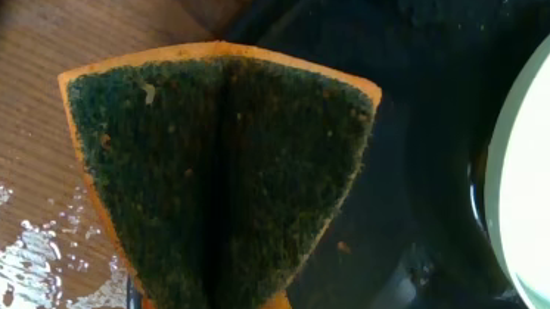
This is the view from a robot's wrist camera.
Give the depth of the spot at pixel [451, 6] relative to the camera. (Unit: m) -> It's about 0.238 m away.
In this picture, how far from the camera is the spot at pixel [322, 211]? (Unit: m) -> The depth is 0.075 m.
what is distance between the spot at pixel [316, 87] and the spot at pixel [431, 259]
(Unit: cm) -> 20.1 cm
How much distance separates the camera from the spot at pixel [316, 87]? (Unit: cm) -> 7.6 cm, roughly.
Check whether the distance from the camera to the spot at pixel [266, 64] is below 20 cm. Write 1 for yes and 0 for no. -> 1
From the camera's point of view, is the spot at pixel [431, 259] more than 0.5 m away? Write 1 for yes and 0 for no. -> 0
